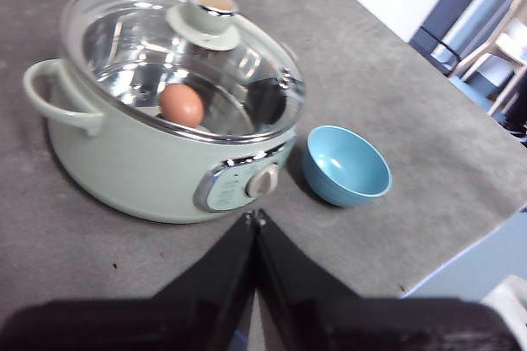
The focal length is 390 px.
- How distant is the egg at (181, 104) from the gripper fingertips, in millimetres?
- ~305 mm
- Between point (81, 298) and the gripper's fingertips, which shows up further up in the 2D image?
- the gripper's fingertips
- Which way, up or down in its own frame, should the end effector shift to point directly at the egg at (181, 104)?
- down
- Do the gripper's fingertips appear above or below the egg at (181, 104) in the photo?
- below
